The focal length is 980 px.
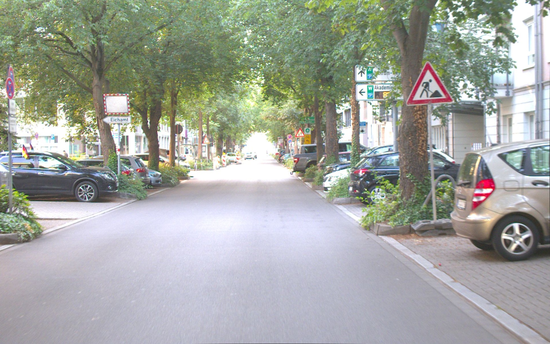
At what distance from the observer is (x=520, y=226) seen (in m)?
12.8

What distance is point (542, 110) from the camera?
32.0 m

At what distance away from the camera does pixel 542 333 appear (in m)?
8.39

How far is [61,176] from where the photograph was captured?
1269 inches

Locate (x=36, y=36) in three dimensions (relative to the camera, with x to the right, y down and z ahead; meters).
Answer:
(-7.19, -3.99, 29.86)

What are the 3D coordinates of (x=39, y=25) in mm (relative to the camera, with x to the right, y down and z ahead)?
(-6951, -4221, 29215)

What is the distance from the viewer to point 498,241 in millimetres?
13088

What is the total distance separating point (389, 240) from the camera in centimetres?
1741

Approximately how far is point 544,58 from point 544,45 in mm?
874

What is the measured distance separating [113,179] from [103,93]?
3837mm

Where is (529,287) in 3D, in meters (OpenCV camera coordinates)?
(2.84, 1.32, 10.89)

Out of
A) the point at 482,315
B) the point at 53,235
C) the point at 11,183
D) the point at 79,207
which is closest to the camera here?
the point at 482,315

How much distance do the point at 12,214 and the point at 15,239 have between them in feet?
3.92

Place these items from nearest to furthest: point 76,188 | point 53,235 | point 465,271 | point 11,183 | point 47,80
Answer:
point 465,271, point 53,235, point 11,183, point 76,188, point 47,80

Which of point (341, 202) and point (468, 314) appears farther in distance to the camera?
point (341, 202)

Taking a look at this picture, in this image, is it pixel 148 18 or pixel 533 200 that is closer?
pixel 533 200

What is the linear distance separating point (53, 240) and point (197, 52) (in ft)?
83.0

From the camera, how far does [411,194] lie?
1824 centimetres

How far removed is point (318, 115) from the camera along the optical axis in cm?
6137

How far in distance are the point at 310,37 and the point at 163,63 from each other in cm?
1590

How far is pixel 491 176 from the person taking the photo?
13.2 m

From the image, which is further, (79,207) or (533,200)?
(79,207)

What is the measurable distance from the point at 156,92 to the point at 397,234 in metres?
32.6
